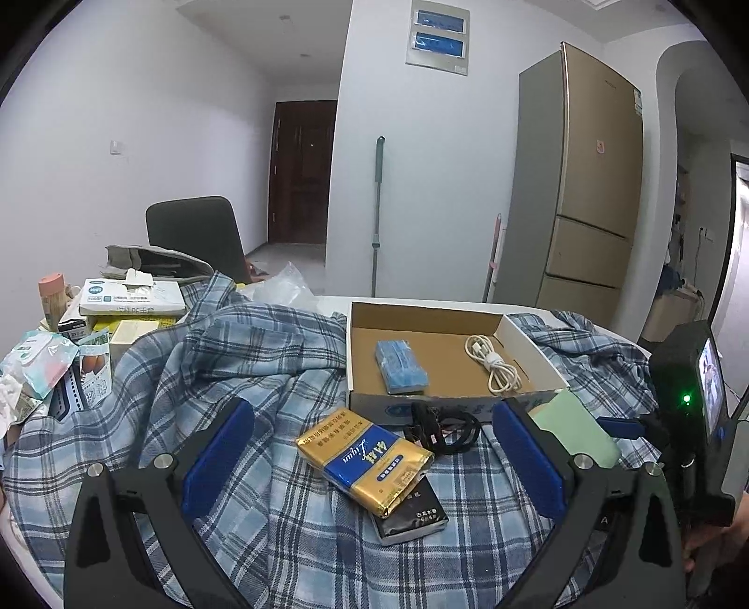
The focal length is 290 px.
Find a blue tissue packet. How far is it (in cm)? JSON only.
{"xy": [401, 371], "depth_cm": 28.1}
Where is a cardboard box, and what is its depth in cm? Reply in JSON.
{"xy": [435, 335], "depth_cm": 40.7}
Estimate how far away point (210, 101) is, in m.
1.666
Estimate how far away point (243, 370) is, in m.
0.263
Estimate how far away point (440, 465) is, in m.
0.213
